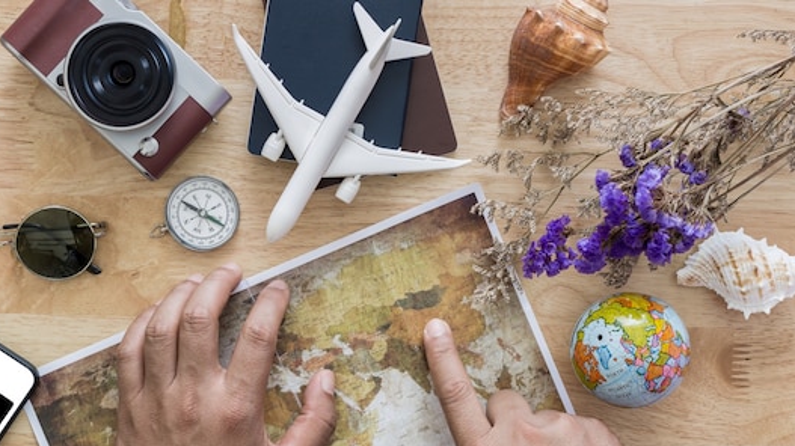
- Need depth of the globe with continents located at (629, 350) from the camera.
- 29.5 in.
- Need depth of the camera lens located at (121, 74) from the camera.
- 30.1 in.
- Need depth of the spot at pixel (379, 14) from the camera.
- 30.5 in.
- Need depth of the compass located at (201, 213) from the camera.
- 31.2 in.
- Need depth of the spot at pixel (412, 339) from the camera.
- 31.8 in.
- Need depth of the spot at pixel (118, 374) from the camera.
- 31.2 in.
